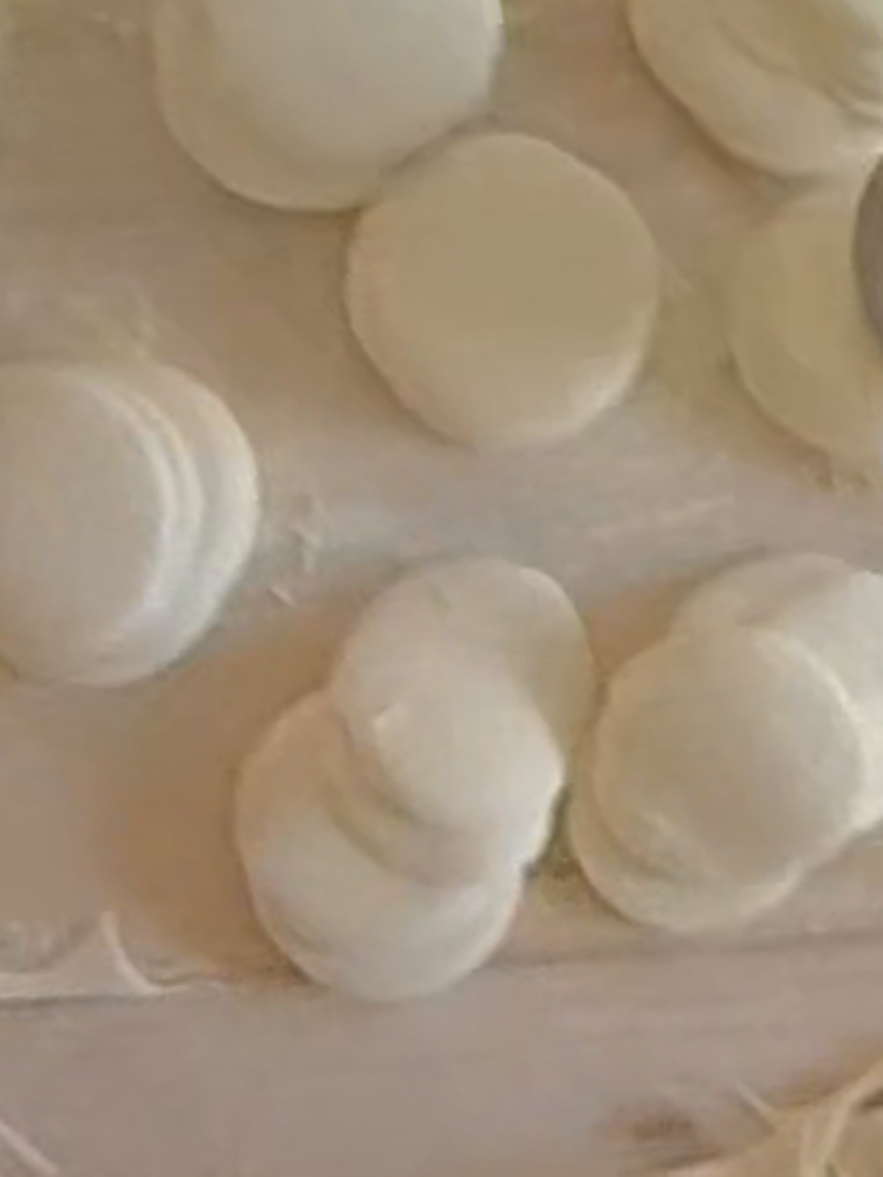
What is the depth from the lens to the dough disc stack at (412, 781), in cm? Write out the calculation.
Edges: (509, 562), (320, 990)
Real size across the view ≈ 10.3 cm
Apparent size = sqrt((509 - 320)^2 + (990 - 562)^2) = 468 px
Focal length ≈ 1890 px
Distance from the camera = focal length * real size / apparent size = 1890 * 10.3 / 468 = 41.6 cm
